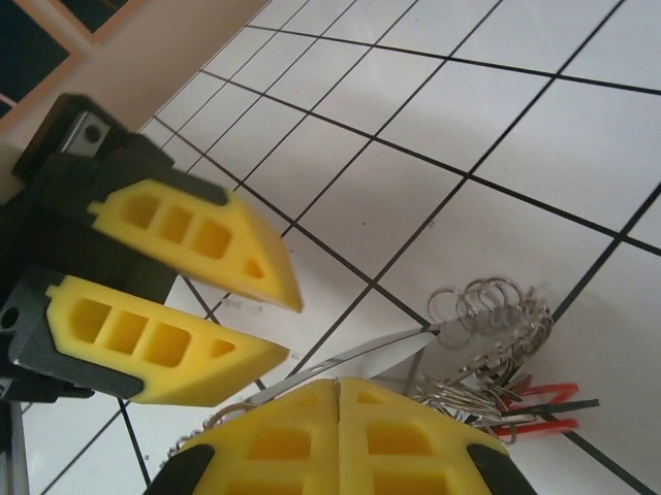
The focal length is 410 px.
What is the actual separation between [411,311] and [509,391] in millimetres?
70

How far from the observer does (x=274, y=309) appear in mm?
300

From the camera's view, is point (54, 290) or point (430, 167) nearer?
point (54, 290)

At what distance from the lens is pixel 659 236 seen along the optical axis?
20.5 cm

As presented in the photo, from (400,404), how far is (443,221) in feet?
0.691

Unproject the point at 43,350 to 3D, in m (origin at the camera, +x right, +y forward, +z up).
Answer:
(-0.078, 0.109, -0.027)

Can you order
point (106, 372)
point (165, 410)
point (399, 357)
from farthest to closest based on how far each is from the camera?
point (165, 410), point (399, 357), point (106, 372)

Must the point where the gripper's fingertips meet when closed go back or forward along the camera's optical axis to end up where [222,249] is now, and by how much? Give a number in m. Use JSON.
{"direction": "forward", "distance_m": 0.027}

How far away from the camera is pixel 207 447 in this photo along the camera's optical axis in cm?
6.3

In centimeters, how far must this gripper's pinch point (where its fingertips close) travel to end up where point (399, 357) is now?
15.1

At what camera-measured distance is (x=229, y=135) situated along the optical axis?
46.8 cm

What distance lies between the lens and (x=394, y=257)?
0.902 feet

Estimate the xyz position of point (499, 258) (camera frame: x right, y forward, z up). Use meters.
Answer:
(0.100, 0.239, -0.004)

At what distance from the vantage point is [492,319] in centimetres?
22.3

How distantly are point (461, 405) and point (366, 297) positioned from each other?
0.092m

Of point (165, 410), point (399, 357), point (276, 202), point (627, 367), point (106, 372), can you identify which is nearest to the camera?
point (106, 372)

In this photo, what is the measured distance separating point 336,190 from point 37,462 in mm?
333

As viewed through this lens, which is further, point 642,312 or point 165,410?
point 165,410

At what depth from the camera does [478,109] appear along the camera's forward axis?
1.011ft

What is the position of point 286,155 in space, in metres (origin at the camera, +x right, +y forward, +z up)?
(-0.042, 0.395, 0.094)

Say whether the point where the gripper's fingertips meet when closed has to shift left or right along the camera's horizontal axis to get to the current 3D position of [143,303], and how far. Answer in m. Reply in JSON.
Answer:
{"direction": "left", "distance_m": 0.053}

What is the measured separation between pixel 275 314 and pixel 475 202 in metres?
0.159

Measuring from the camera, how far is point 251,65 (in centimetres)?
54.2

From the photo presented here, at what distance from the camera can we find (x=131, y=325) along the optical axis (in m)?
0.113

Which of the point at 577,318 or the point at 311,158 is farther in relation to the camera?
the point at 311,158

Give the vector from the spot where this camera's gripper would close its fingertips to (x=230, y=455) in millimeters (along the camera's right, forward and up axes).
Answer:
(-17, -32, 4)

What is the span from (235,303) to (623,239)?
0.258 meters
